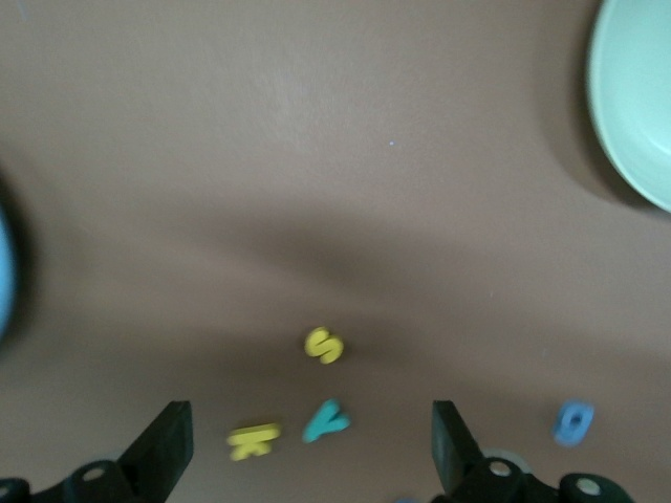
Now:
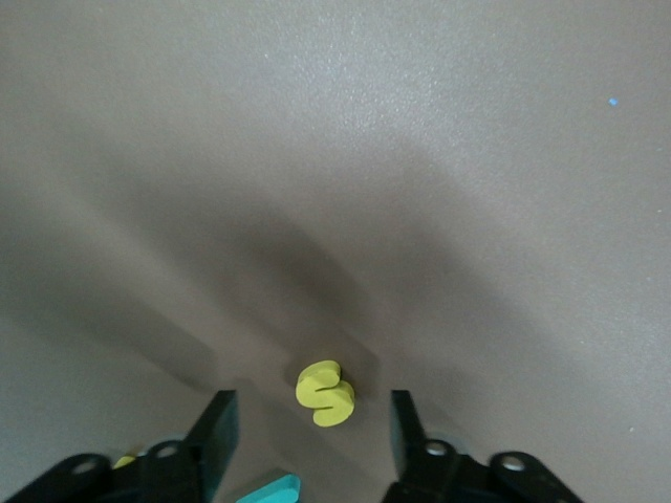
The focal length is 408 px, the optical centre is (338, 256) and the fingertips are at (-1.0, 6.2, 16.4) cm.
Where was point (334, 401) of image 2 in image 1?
[329, 346]
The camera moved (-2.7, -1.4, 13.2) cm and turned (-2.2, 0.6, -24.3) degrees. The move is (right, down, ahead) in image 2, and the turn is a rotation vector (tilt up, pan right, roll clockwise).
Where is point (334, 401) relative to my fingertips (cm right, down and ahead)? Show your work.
Match in image 1: (329, 346)
Lens distortion: small
Corrected for the turn = (329, 346) rotated by (2.2, -0.6, 24.3) degrees = (292, 318)
Disparity in y = 318 − 401 = -83 px
Pixels from centre = 318 − 256 = 62 px
Depth = (focal length × move down − pixels from centre × move ahead) / disparity = (408 × (-1.4) − 62 × 13.2) / (-83) = (-571.2 − 818.4) / (-83) = -1389.6 / (-83) = 16.7 cm
Right of the camera = (x − centre x) × depth / focal length = (334 − 338) × 16.7 / 408 = -0.2 cm
Down from the camera = (y − centre y) × depth / focal length = (401 − 256) × 16.7 / 408 = 5.9 cm
Offset = (right, down, depth) − fingertips = (-0.2, 5.9, 16.7) − (-1.0, 6.2, 16.4) = (0.8, -0.3, 0.3) cm
Between the fingers? yes
